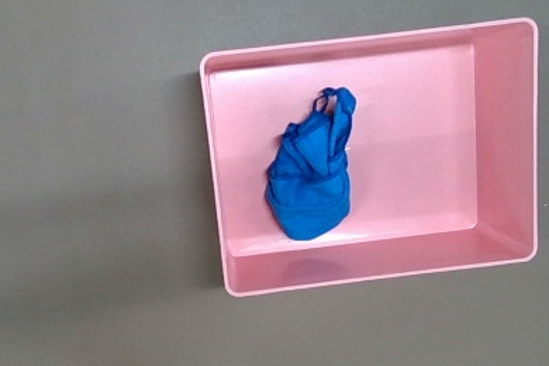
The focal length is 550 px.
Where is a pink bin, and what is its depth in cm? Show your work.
Location: (444, 137)
Edges: (213, 175), (535, 140)
Size in pixels = √((535 - 213)² + (175 - 140)²) = 324 px
Actual size ≈ 33.0 cm
Distance = focal length · actual size / size in pixels = 550 · 33.0 / 324 = 56.0 cm
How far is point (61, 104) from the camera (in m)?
0.602
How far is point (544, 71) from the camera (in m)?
0.606
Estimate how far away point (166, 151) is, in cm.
61.5
